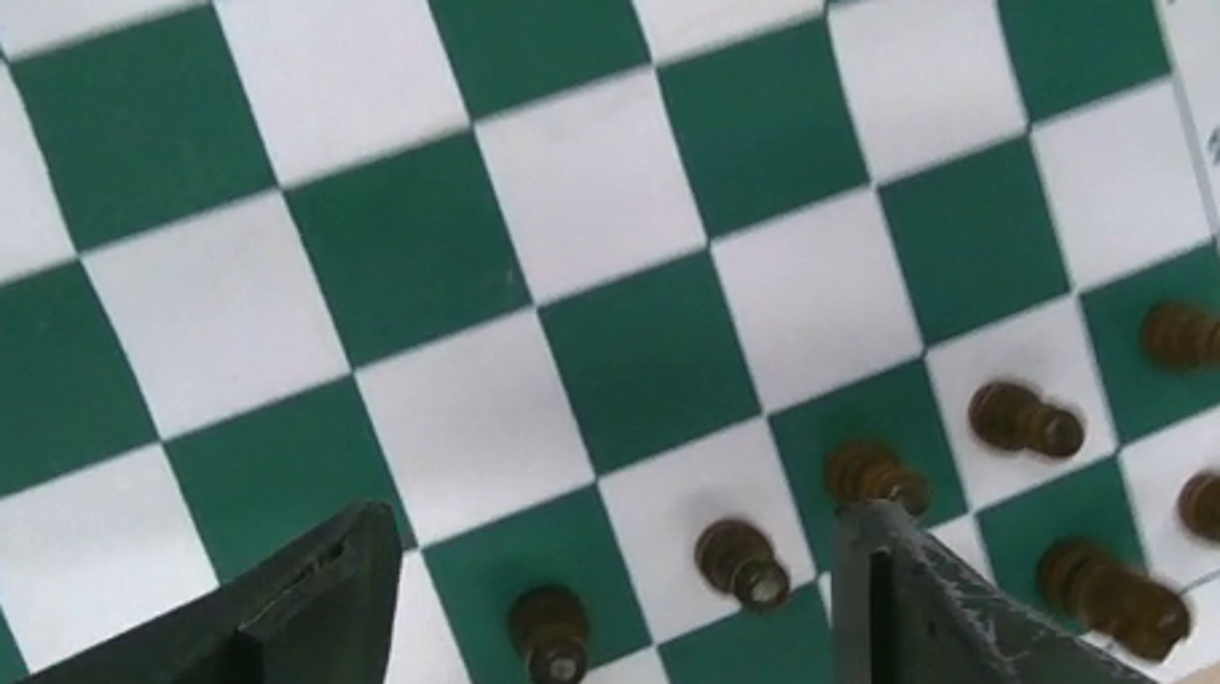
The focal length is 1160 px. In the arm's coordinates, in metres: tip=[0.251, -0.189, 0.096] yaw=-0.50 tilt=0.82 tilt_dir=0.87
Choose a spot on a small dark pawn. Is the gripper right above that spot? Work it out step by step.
Small dark pawn: at (551, 615)
Going straight down, the gripper lands at: (562, 445)
Gap right in the image ≈ -0.003 m
Gap up in the image ≈ -0.032 m
Image right, in the arm's axes = (cos(yaw), sin(yaw)) = (cos(-0.50), sin(-0.50)) = (0.878, -0.479)
Image up, in the arm's axes = (-sin(yaw), cos(yaw)) = (0.479, 0.878)
Move = gap right · image right + gap up · image up = -0.003 · (0.878, -0.479) + (-0.032) · (0.479, 0.878) = (-0.018, -0.027) m
Target = tip + move = (0.251, -0.189) + (-0.018, -0.027) = (0.233, -0.216) m
Length of the move = √((-0.018)² + (-0.027)²) = 0.032 m
Lined up (within 0.02 m)? 0.032 ≥ 0.02, so no
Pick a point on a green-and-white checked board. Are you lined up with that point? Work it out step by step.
Green-and-white checked board: at (457, 95)
Going straight down, the gripper lands at: (562, 445)
Gap right in the image ≈ -0.021 m
Gap up in the image ≈ 0.068 m
Image right, in the arm's axes = (cos(yaw), sin(yaw)) = (cos(-0.50), sin(-0.50)) = (0.878, -0.479)
Image up, in the arm's axes = (-sin(yaw), cos(yaw)) = (0.479, 0.878)
Move = gap right · image right + gap up · image up = -0.021 · (0.878, -0.479) + 0.068 · (0.479, 0.878) = (0.014, 0.070) m
Target = tip + move = (0.251, -0.189) + (0.014, 0.070) = (0.265, -0.119) m
Length of the move = √(0.014² + 0.070²) = 0.071 m
Lined up (within 0.02 m)? 0.071 ≥ 0.02, so no
